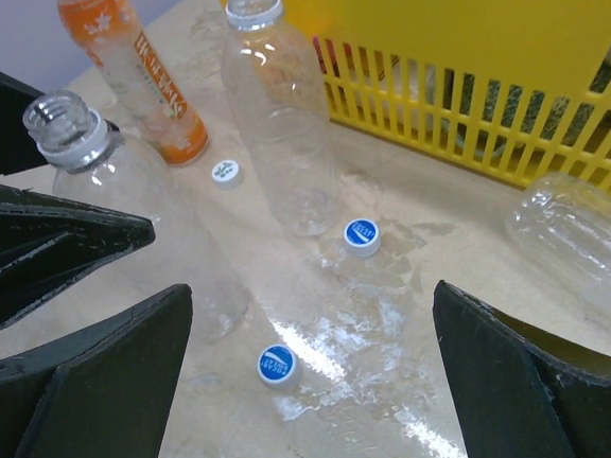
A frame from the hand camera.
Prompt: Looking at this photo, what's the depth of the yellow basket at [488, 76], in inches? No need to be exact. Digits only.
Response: 11

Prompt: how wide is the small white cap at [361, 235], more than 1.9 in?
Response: no

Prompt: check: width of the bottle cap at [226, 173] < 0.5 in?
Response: no

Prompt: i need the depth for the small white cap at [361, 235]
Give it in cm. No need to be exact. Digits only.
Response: 35

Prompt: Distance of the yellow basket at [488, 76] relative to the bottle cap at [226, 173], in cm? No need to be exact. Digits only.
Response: 25

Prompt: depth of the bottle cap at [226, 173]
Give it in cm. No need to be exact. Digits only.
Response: 42

